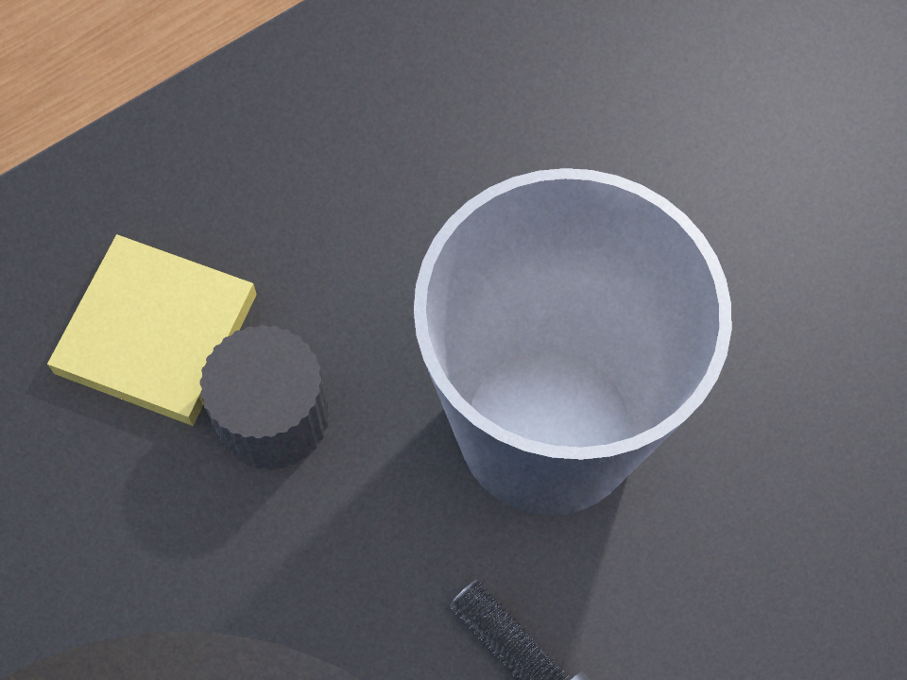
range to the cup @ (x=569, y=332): 423 mm.
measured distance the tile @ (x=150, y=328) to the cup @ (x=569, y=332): 128 mm.
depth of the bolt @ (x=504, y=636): 389 mm.
